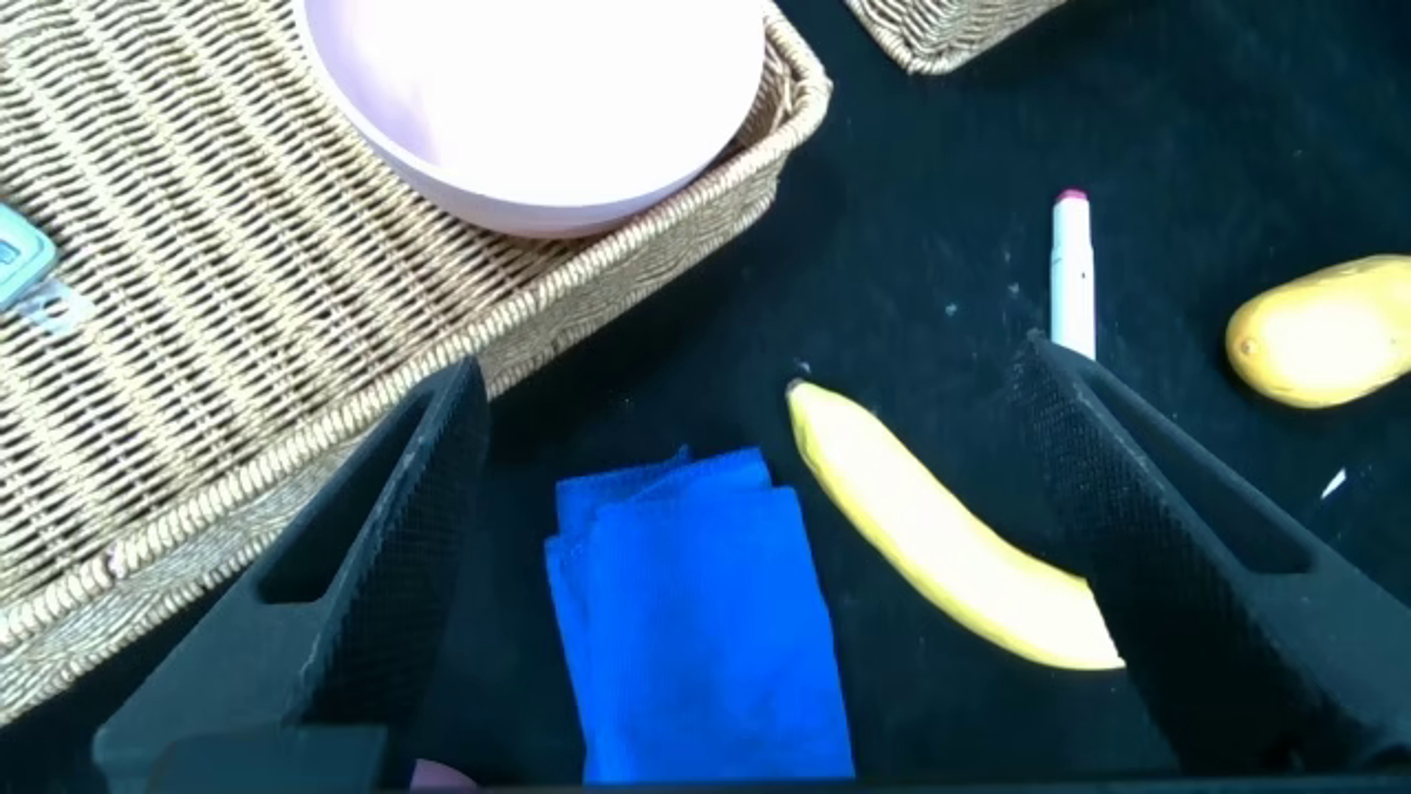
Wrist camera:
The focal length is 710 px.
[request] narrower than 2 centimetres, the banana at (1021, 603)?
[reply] No
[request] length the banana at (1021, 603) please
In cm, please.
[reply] Measured along its longest side, the banana at (1021, 603) is about 15.0 centimetres.
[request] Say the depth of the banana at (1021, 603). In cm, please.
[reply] From where the picture was taken, the banana at (1021, 603) is about 26.3 centimetres away.
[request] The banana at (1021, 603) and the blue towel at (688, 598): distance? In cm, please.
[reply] The vector from the banana at (1021, 603) to the blue towel at (688, 598) has a length of 12.8 centimetres.
